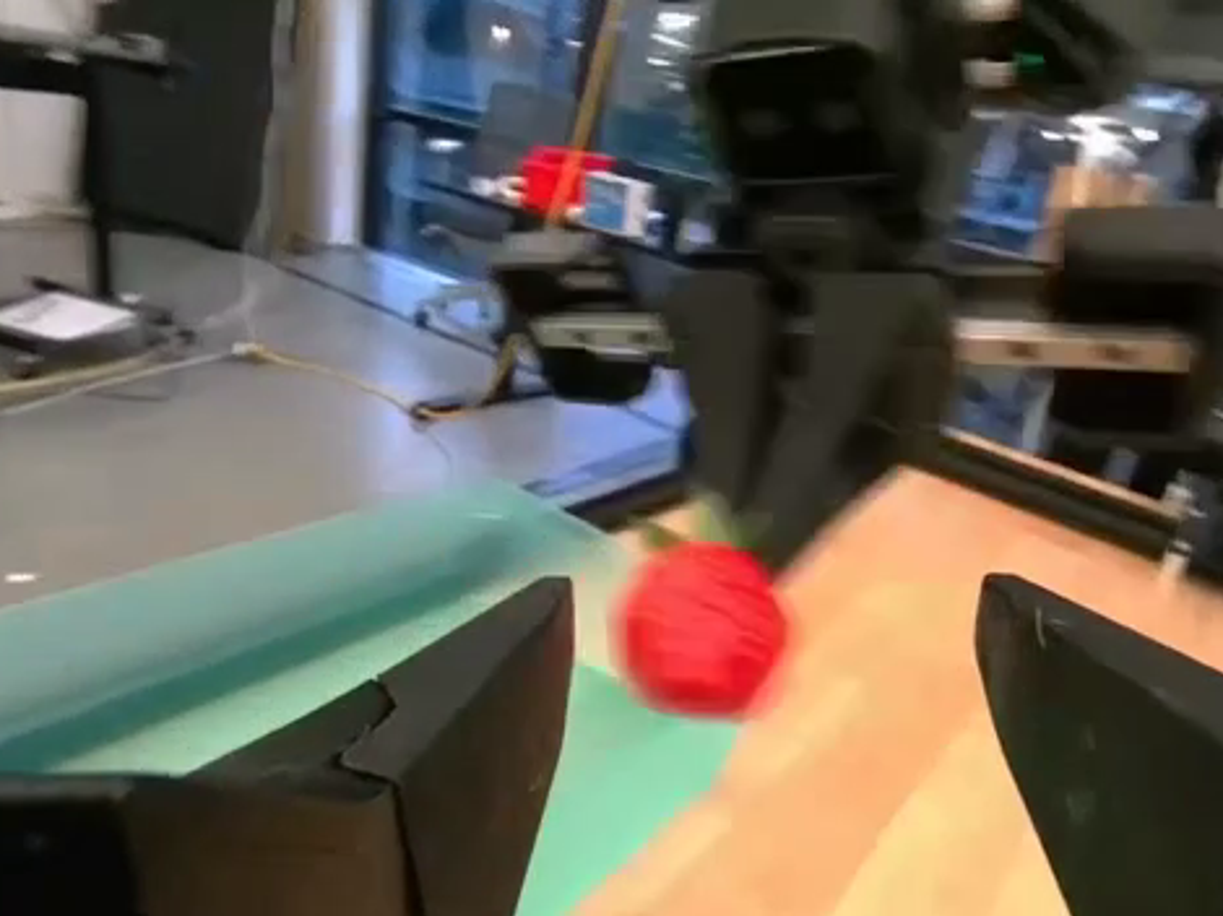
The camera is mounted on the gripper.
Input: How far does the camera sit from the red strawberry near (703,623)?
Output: About 0.142 metres
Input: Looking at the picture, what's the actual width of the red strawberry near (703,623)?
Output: About 0.028 metres
